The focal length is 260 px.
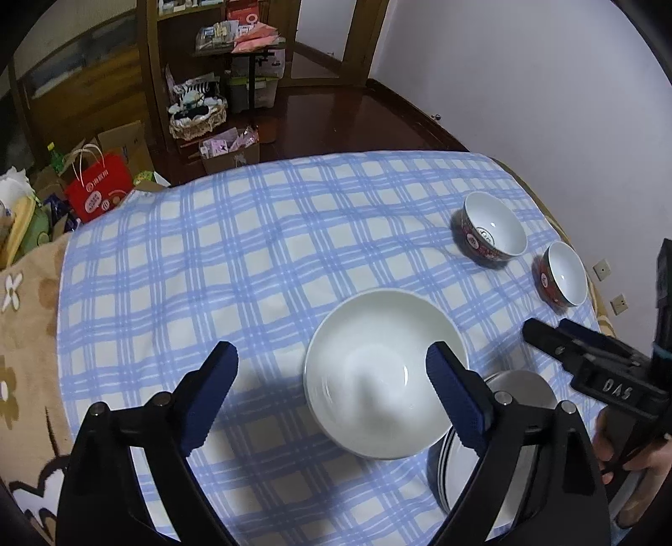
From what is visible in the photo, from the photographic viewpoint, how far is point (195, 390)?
0.071 m

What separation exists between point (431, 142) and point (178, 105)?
1473mm

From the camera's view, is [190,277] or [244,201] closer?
[190,277]

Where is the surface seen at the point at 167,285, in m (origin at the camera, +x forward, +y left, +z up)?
(0.246, 0.183, -0.013)

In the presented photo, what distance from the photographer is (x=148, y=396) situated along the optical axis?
0.602 ft

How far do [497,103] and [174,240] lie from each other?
1.550 metres

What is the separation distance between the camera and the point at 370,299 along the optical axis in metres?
0.207

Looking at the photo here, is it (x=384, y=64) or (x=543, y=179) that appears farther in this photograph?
(x=384, y=64)

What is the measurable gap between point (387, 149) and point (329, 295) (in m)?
1.270

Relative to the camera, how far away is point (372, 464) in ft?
0.614

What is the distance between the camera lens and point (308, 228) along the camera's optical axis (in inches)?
11.76

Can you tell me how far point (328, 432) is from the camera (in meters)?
0.151

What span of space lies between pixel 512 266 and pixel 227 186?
0.431 m

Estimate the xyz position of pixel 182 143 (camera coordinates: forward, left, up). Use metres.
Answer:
(0.871, 0.640, 0.555)

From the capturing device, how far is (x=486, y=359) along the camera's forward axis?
25.0cm

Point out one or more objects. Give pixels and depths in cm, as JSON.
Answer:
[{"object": "plates", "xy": [521, 389], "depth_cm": 21.9}, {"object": "checked cloth", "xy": [252, 252], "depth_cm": 28.0}]

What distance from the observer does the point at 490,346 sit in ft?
0.848

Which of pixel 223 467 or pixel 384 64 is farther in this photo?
pixel 384 64
